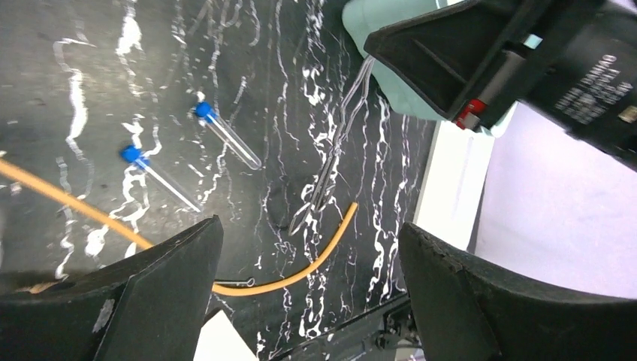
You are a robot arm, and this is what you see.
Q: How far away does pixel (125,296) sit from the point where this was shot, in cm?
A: 7.2 cm.
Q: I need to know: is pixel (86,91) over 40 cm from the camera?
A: No.
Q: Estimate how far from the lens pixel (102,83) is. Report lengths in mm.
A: 239 mm.
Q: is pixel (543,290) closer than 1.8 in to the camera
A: No.
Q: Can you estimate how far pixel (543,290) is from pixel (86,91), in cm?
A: 28.5 cm.
